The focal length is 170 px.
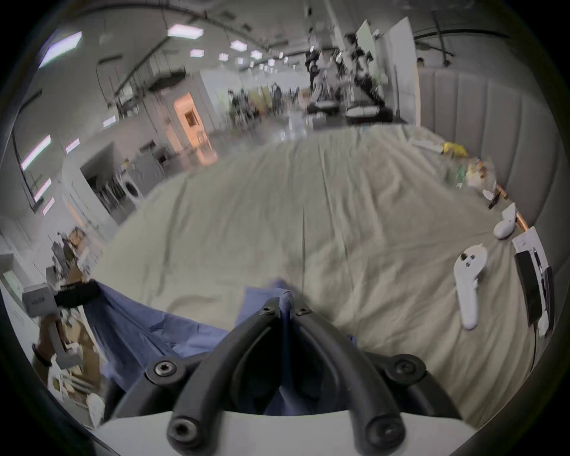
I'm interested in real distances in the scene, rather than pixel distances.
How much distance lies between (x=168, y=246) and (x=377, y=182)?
2.003 ft

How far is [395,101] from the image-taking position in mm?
2081

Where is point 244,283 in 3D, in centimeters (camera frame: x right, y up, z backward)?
(-7.3, -9.8, -28.5)

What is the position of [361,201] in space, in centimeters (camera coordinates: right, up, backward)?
(16.9, 5.9, -34.5)

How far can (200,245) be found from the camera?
38.8cm

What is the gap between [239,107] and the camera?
192.89 inches

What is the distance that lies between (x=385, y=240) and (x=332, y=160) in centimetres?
35.0

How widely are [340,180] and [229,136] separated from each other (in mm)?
5526

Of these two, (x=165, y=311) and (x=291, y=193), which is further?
(x=291, y=193)

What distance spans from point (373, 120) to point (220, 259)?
2540 mm

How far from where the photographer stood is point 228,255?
34.1 centimetres

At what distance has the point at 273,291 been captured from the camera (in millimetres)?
243

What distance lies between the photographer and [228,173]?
676 mm

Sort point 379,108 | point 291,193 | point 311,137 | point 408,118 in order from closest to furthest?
point 291,193, point 311,137, point 379,108, point 408,118

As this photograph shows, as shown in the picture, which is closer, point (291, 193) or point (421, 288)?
point (421, 288)

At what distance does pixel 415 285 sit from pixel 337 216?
198 millimetres

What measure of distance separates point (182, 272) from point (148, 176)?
8.867 ft

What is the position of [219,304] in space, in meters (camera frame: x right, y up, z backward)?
(-0.116, -0.135, -0.264)

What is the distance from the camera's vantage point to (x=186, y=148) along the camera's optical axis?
6038mm

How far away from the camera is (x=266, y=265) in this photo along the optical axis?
11.76 inches

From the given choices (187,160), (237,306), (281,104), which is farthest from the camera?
(281,104)

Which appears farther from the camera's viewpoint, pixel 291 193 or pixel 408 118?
pixel 408 118

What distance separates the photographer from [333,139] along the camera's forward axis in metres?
0.65
